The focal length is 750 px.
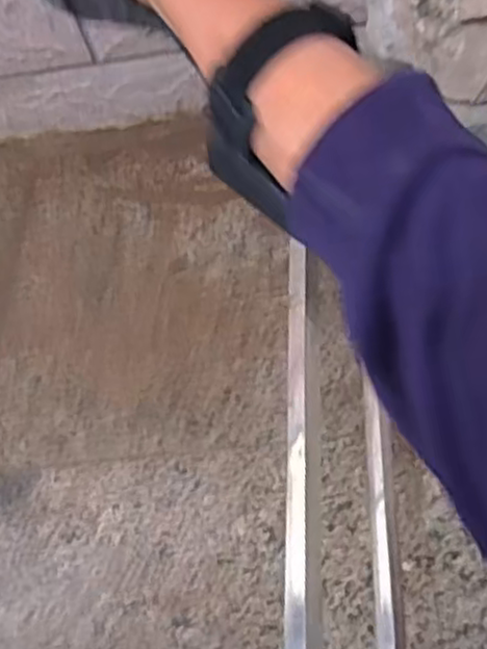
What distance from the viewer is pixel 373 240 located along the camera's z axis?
240mm

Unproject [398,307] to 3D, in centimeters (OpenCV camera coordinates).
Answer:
(4.9, -0.6, 23.4)

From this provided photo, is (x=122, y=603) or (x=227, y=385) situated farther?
(x=227, y=385)

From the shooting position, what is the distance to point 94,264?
101.3cm

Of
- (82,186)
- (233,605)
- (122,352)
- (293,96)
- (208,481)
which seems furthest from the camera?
(82,186)

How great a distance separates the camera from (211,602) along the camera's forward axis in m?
0.76

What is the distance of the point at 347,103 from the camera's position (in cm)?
26.1

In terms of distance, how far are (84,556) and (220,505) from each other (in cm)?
14.5

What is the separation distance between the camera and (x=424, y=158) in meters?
0.24

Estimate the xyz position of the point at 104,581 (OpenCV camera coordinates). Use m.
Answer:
(-0.137, 0.256, 0.788)

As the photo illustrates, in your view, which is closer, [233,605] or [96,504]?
[233,605]

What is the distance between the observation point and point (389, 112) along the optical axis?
0.820ft

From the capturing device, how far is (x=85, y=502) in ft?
2.74

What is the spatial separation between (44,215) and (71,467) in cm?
38.5

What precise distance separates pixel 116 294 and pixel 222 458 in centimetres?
27.6

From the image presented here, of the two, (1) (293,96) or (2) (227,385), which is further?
(2) (227,385)

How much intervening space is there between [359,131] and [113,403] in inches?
27.15

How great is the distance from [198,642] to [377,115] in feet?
2.02

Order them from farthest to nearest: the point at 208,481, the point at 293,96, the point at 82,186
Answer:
the point at 82,186 > the point at 208,481 > the point at 293,96

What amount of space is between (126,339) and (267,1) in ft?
2.23

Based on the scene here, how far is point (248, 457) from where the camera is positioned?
2.709 ft

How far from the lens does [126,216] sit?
1.05m

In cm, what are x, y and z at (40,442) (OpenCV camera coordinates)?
(-22.7, 13.1, 88.3)
